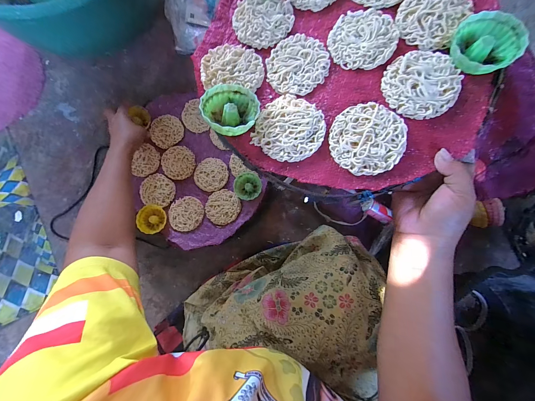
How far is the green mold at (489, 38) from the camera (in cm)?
23.9
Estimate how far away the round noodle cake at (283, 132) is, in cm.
26.1
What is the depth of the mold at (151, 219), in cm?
50.6
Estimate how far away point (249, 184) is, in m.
0.52
